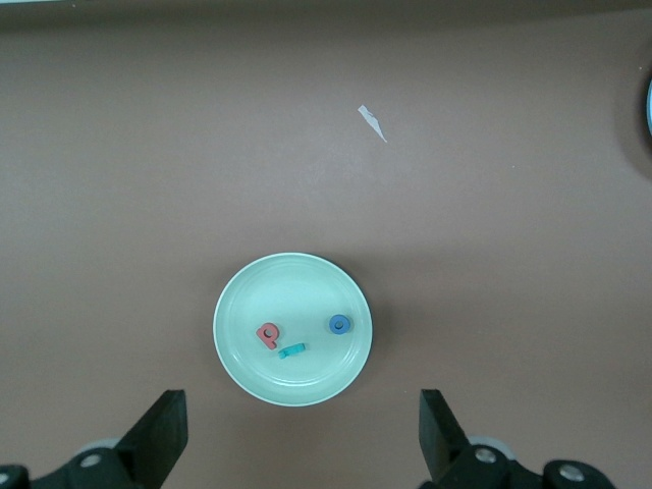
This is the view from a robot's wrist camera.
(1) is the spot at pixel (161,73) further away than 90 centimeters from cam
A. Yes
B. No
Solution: B
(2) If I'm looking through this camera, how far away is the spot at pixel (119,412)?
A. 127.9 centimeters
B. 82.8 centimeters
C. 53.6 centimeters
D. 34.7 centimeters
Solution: C
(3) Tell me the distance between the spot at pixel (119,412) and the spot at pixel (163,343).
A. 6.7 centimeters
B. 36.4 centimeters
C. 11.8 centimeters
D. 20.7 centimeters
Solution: C
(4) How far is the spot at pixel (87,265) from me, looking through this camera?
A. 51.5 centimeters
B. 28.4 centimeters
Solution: A
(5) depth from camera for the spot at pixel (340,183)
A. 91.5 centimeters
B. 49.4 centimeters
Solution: B
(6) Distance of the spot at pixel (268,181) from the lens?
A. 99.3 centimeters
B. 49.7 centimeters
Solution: B
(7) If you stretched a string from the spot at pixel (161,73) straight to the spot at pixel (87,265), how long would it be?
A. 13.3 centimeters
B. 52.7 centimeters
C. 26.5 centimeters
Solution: C
